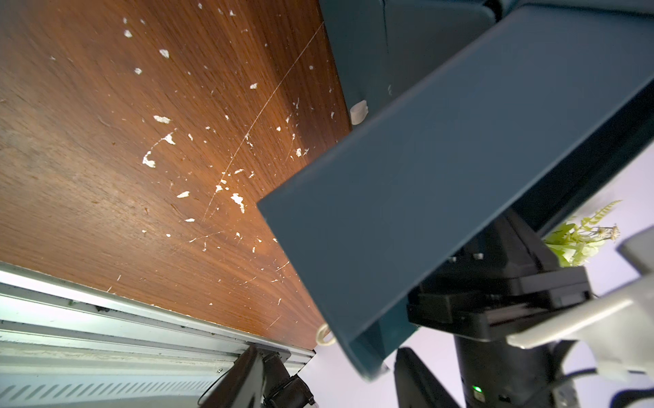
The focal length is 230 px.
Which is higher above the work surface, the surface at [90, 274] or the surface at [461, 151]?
The surface at [461, 151].
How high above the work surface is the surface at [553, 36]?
178 millimetres.
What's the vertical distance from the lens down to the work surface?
208 millimetres.
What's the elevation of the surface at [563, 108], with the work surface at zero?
197 millimetres.
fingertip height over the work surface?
187 millimetres.
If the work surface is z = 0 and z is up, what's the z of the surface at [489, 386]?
250 millimetres.
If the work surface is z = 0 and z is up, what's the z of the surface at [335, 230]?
173 millimetres.
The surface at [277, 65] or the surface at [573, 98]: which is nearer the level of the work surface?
The surface at [277, 65].
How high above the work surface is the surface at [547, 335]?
247 millimetres.
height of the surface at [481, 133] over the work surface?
184 millimetres.
